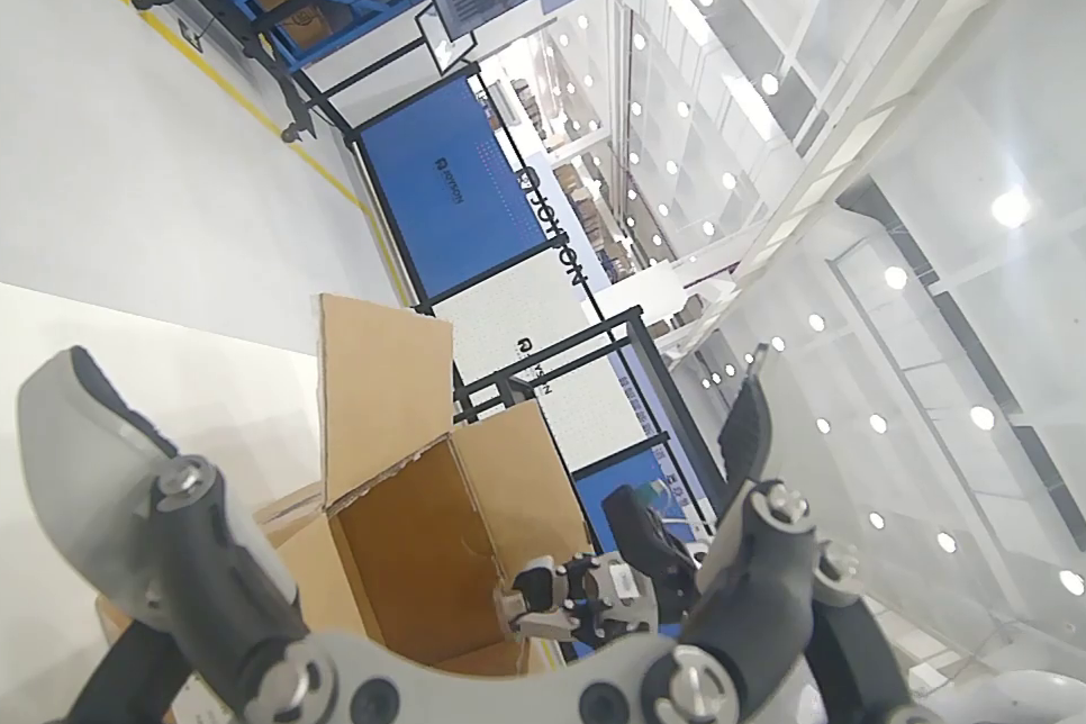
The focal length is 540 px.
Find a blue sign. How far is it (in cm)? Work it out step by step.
Pixel: (450, 188)
Edge pixels: (391, 212), (504, 158)
Apparent size = √((504 − 391)² + (212 − 158)²) = 125 px
Actual size ≈ 85.7 cm
Distance from the camera = focal length × actual size / apparent size = 540 × 85.7 / 125 = 370.2 cm
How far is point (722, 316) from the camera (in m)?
6.550
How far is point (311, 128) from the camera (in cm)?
304.1
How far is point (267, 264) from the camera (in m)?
2.049
